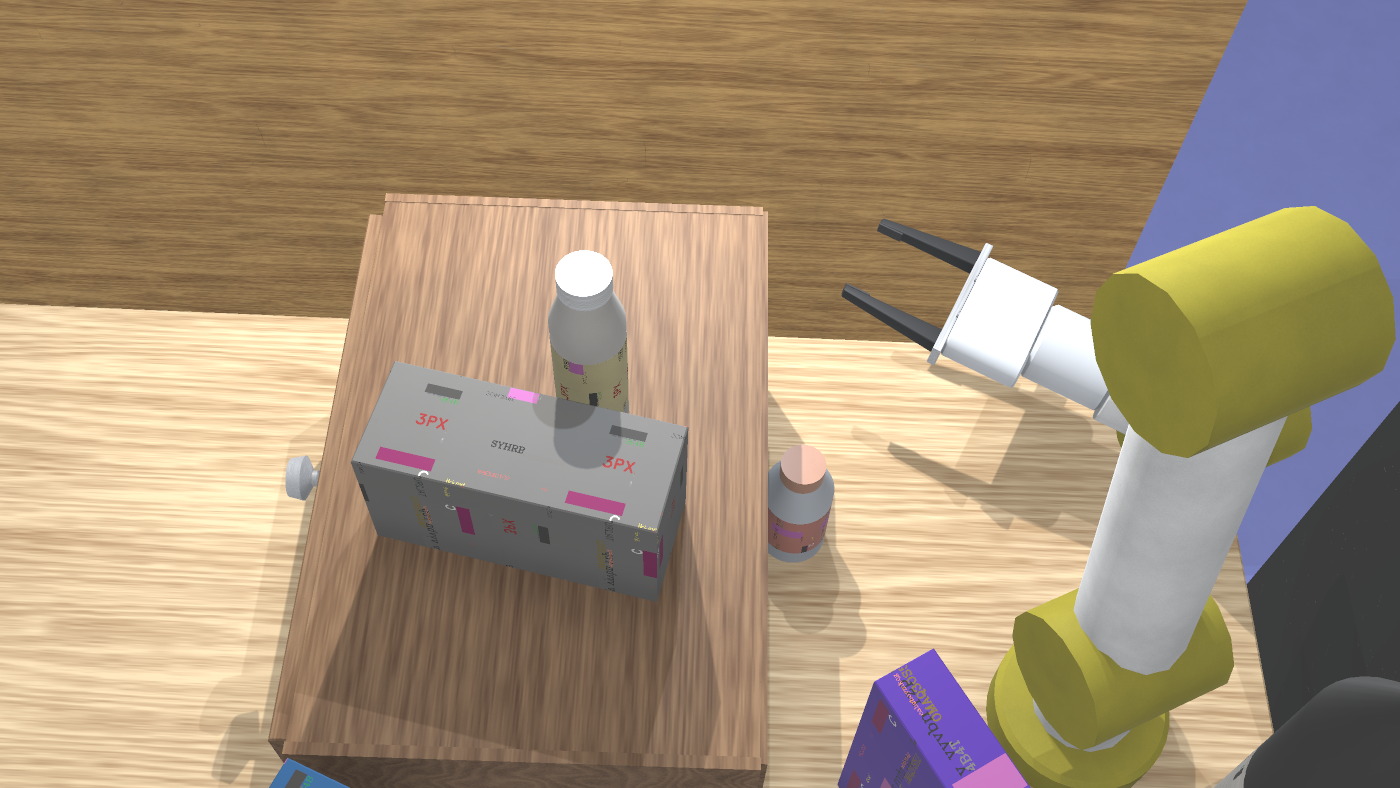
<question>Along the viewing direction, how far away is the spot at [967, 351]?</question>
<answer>about 96.8 cm</answer>
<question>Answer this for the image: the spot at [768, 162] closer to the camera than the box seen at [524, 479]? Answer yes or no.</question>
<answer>no</answer>
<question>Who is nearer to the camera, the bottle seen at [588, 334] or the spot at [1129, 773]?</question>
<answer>the bottle seen at [588, 334]</answer>
